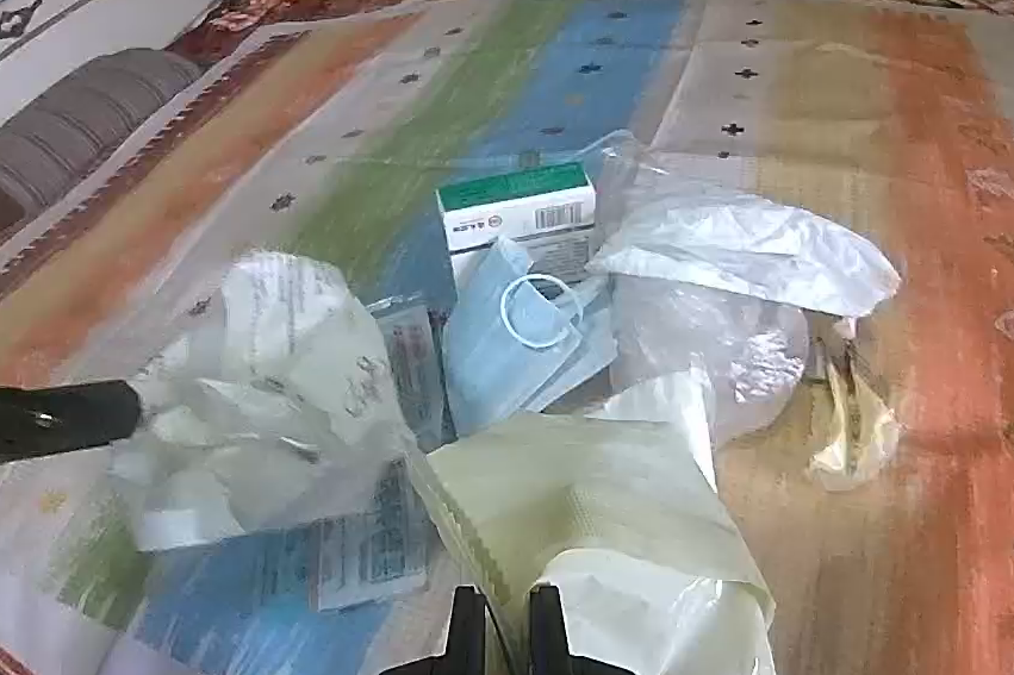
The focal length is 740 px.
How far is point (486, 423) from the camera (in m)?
0.341
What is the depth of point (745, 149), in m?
0.462
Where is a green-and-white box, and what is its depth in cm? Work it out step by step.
Pixel: (543, 208)
Opposite edges: (447, 240), (593, 218)
Apparent span = sqrt((593 - 447)**2 + (240 - 218)**2) = 148 px
True span ~ 6.7 cm
Depth = focal length * true span / apparent span = 740 * 6.7 / 148 = 33.5 cm
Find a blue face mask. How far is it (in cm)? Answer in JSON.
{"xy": [517, 348], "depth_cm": 32.8}
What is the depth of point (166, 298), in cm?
50.4
